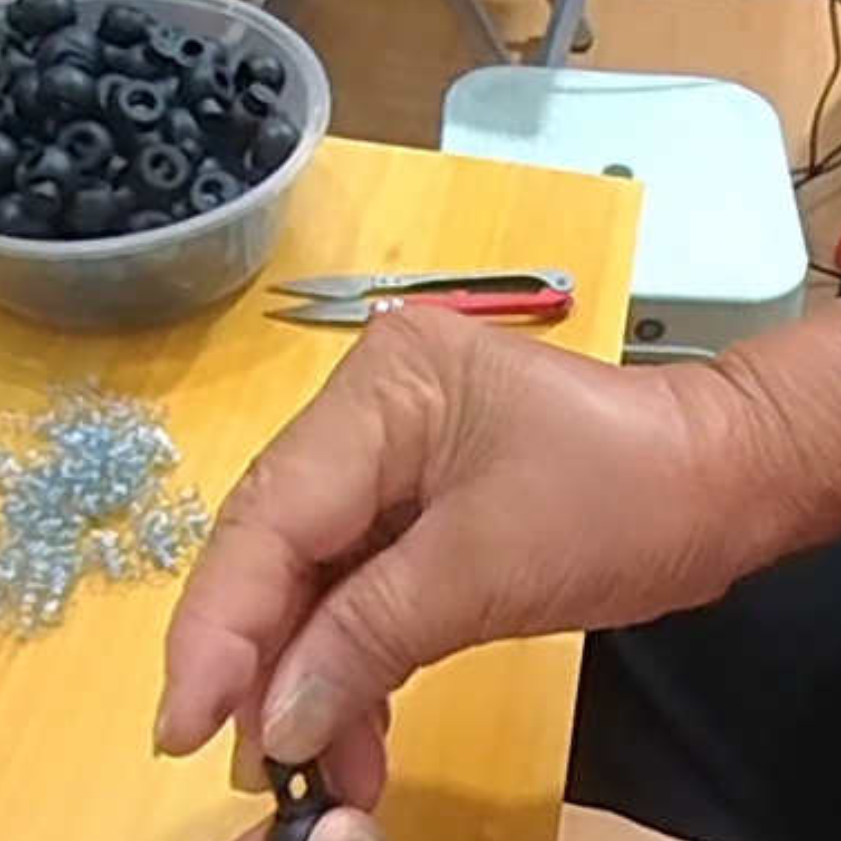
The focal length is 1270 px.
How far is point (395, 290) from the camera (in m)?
0.43
